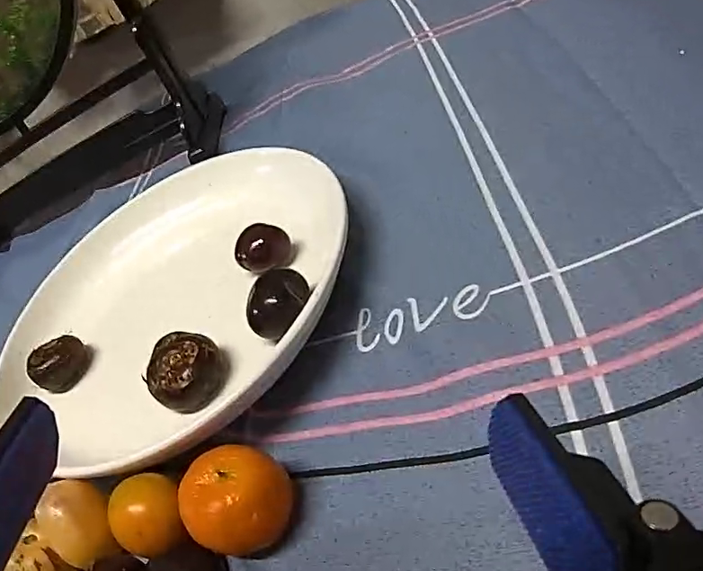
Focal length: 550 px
<question>For this image, is the camera closer to the spot at pixel (564, 453) or not, when compared with the spot at pixel (690, 63)? (yes/no)</question>
<answer>yes</answer>
<question>Which one is less deep in the scene, the spot at pixel (217, 546) or the spot at pixel (27, 191)? Reply in plain English.</question>
<answer>The spot at pixel (217, 546) is closer to the camera.</answer>
<question>Depth reading at the spot at pixel (173, 141)? Use centimetres. No need to be exact. Reply in plain English.</question>
<answer>The camera is 56 cm from the spot at pixel (173, 141).</answer>
<question>Tell me whether the spot at pixel (661, 333) is closer to the camera than the spot at pixel (203, 7). (yes/no)</question>
<answer>yes</answer>
